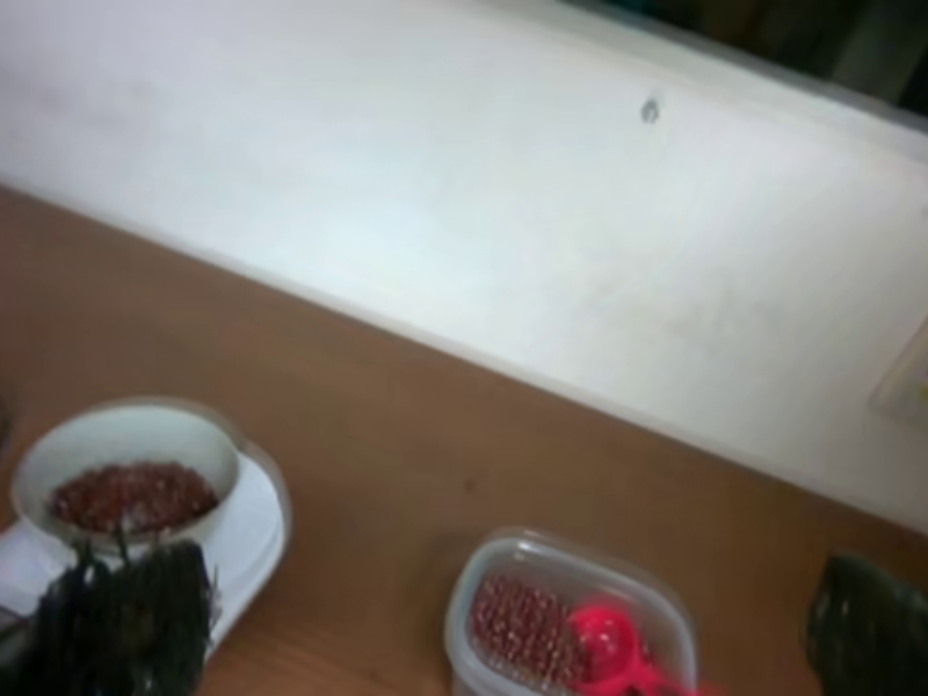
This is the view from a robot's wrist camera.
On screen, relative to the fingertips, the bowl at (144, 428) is higher.
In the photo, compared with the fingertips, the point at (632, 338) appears higher.
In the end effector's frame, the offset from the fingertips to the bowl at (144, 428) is 26 centimeters left, 16 centimeters down and 30 centimeters forward.
